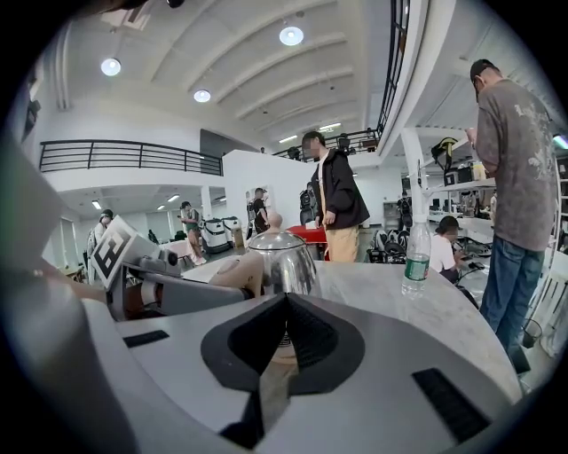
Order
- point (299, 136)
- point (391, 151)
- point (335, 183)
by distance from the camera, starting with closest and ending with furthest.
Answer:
point (335, 183), point (391, 151), point (299, 136)

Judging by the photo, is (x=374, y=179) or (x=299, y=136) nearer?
(x=374, y=179)

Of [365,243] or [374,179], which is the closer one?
[365,243]

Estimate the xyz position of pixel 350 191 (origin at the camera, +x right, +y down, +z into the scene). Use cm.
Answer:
(50.1, -28.7, 97.3)

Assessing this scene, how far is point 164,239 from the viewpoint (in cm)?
488.4

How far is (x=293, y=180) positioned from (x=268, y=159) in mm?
1084

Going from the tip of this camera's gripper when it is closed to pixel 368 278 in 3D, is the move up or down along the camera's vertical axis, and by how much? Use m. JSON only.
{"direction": "down", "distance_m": 0.138}

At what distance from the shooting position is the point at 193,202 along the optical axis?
5.23m

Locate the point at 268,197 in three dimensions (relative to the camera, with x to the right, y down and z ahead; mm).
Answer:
(-528, -900, 3893)

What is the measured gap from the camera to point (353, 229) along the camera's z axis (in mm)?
1051

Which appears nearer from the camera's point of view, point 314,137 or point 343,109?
point 314,137

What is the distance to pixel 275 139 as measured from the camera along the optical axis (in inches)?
288.79

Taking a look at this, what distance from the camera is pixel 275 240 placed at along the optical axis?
19.9cm

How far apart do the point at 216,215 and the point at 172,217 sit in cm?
211.2

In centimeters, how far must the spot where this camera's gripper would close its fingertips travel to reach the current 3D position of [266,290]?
8.8

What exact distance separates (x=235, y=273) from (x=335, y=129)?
8.30 metres

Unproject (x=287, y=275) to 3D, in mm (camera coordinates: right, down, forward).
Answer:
(1, 68, 185)

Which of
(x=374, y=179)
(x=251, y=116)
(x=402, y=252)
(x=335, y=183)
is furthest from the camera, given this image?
(x=251, y=116)

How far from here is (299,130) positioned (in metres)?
6.51

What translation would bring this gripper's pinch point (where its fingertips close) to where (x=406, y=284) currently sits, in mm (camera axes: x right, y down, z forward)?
(341, 105, 176)

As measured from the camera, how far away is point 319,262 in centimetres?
66.1

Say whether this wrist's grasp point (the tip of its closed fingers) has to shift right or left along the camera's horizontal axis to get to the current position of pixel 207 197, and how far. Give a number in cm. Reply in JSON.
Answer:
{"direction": "left", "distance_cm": 279.8}

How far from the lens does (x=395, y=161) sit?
350.7 cm

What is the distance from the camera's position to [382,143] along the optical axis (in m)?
2.82

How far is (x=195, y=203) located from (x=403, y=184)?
8710mm

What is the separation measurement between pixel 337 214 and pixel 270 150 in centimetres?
781.5

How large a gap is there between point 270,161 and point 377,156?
3583 mm
